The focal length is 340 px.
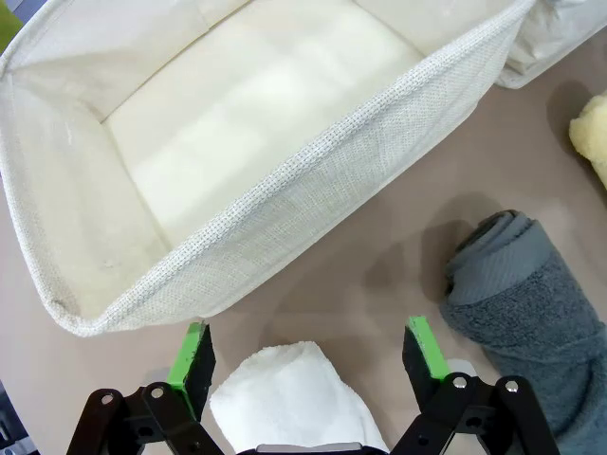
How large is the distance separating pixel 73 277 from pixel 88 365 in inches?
7.01

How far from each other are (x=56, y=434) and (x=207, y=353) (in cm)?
31.8

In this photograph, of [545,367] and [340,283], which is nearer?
[545,367]

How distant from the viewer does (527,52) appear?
18.6cm

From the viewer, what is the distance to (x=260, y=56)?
0.858ft

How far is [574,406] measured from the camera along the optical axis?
0.475 feet

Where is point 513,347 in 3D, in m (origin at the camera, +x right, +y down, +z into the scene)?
(0.120, 0.065, 0.162)

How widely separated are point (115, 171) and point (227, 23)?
0.17m

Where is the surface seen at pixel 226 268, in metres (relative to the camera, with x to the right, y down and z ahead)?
(-0.034, 0.016, 0.153)

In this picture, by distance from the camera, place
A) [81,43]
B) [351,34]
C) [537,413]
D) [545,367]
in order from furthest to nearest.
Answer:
[351,34] > [81,43] > [545,367] > [537,413]

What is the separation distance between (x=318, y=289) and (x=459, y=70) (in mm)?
169

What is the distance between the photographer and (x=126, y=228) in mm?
216

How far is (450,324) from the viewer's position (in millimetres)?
194

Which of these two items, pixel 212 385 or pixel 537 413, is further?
pixel 212 385

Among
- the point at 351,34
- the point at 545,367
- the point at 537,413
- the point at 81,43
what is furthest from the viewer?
the point at 351,34

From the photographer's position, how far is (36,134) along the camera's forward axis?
16.5cm

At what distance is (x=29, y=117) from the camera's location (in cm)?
16.4

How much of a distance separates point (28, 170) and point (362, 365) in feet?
0.82

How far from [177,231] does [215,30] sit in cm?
18.5

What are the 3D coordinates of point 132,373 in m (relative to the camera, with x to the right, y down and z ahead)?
(-0.145, 0.119, 0.252)

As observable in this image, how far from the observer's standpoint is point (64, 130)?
20.0 centimetres

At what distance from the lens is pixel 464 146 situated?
23.5 centimetres

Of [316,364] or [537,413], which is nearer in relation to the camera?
[537,413]
